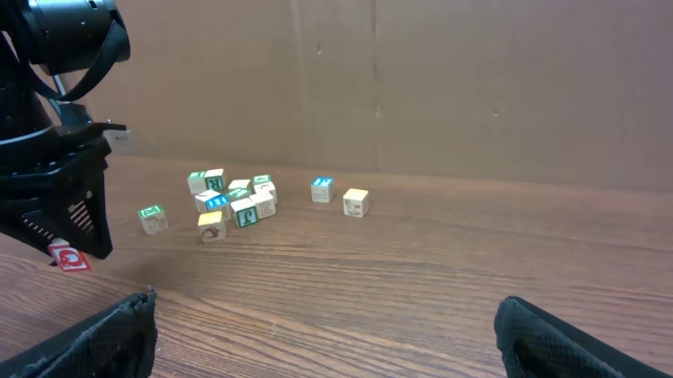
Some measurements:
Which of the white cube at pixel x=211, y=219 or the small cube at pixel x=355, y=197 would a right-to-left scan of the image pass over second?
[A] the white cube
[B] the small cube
[A]
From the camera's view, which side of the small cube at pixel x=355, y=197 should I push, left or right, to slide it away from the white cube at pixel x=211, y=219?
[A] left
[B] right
[A]
